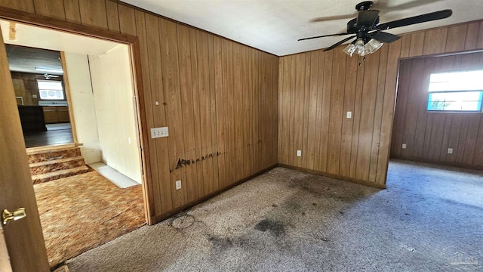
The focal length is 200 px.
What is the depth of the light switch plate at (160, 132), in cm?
237.5
